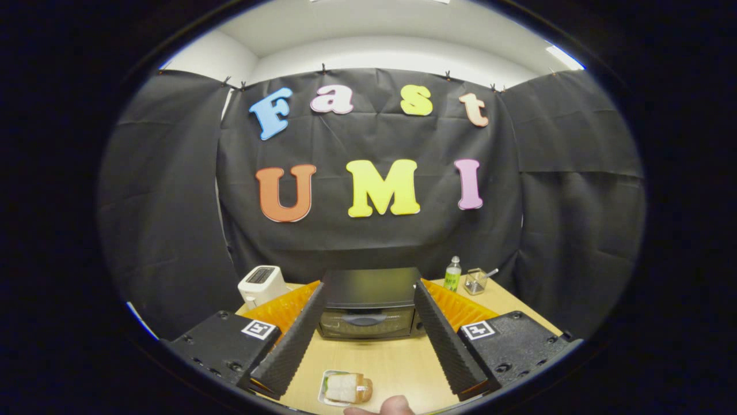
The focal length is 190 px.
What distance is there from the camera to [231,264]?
29.26 inches

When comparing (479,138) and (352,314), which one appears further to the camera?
(479,138)

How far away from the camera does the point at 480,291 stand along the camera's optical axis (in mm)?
611

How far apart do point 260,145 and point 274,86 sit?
1.566ft

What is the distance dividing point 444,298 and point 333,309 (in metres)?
0.37

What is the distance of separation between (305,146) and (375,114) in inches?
15.82

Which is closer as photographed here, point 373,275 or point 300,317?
point 300,317

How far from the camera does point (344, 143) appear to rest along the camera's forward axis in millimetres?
829

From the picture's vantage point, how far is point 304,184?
2.671 feet

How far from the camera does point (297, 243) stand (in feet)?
2.67

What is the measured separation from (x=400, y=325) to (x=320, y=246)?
0.56m

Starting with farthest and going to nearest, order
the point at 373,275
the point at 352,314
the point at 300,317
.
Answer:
the point at 373,275
the point at 352,314
the point at 300,317

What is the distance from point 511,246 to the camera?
3.045 feet

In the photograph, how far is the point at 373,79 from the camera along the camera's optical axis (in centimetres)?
82.6

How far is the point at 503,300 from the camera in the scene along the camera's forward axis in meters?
0.52

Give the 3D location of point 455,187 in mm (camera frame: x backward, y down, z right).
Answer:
(-882, -134, 417)

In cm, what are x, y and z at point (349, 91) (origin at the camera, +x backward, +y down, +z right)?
(-81.1, -74.9, -13.6)
